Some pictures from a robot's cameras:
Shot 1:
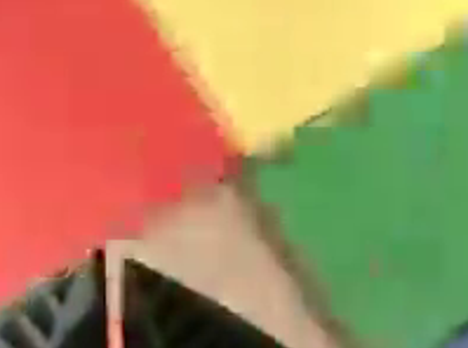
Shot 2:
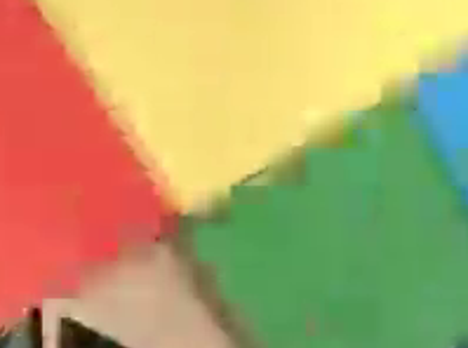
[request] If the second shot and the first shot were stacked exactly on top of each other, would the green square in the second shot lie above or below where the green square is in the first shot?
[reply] below
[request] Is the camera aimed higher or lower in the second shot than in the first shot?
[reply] higher
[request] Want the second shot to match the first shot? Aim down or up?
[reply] down
